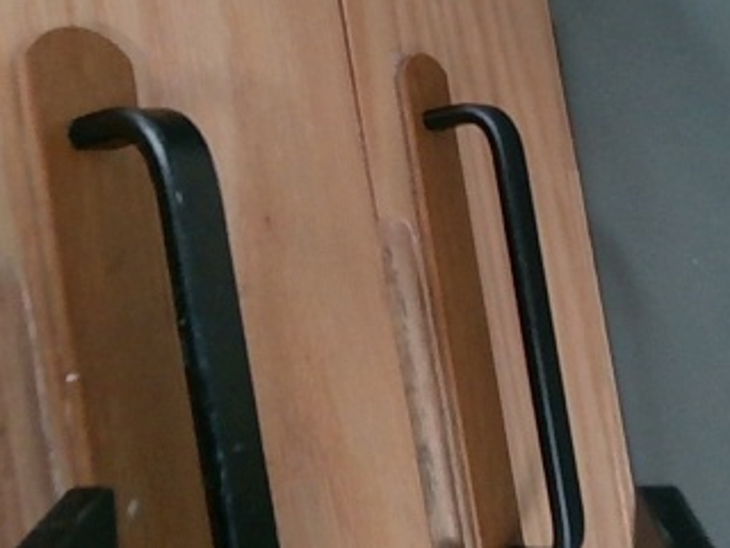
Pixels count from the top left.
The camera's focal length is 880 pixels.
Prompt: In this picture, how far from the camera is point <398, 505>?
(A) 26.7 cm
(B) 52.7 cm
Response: (A) 26.7 cm

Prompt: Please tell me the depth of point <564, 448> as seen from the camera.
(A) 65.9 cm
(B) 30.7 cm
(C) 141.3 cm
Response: (B) 30.7 cm

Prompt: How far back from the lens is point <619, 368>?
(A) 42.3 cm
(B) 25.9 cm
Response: (A) 42.3 cm

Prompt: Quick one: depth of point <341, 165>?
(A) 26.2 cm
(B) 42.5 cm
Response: (A) 26.2 cm

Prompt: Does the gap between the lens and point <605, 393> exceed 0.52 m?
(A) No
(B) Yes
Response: (A) No

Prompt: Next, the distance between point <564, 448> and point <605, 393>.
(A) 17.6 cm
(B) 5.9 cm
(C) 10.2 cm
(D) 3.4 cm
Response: (C) 10.2 cm

